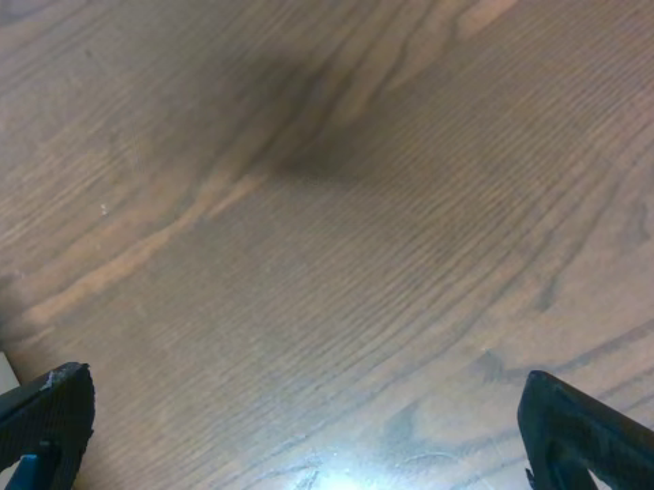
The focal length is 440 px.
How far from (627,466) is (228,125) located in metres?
0.309

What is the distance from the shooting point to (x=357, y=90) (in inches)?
12.65

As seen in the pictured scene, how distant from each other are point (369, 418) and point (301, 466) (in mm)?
54

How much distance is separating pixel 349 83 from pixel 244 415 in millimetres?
245

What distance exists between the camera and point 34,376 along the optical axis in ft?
1.011

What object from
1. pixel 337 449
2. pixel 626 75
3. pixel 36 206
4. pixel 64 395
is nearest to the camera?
pixel 64 395

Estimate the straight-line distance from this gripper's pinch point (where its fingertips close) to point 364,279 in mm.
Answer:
209

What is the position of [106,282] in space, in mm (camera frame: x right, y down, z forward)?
(-162, 28, 315)

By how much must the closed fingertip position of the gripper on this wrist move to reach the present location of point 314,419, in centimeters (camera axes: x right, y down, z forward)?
(-0.3, 8.1, 19.6)

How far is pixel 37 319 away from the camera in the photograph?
0.314 meters

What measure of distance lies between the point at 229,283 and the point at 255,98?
139 mm

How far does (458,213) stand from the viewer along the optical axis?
0.303m

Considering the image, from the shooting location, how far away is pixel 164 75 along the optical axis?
1.102 feet

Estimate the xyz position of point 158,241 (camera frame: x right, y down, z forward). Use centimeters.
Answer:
(-12.3, -0.2, 31.6)

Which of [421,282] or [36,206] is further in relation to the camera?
[36,206]

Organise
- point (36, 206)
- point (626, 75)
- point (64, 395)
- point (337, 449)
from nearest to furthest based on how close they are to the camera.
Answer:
point (64, 395) < point (337, 449) < point (626, 75) < point (36, 206)

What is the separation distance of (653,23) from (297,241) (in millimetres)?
285

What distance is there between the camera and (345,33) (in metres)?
0.329

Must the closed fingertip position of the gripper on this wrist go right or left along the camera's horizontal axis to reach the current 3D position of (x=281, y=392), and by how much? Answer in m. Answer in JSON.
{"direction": "left", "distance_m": 0.025}

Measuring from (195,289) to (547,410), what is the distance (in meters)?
0.261

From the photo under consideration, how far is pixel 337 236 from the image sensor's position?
30.7 cm

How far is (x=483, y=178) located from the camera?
30.5 cm

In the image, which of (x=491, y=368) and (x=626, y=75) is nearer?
(x=491, y=368)

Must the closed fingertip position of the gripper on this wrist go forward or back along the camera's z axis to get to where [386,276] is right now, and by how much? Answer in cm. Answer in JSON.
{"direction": "forward", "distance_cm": 20.6}

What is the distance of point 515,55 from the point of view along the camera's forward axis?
0.316m

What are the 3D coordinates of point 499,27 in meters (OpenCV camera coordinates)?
(0.122, -0.155, 0.320)

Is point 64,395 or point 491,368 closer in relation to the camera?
point 64,395
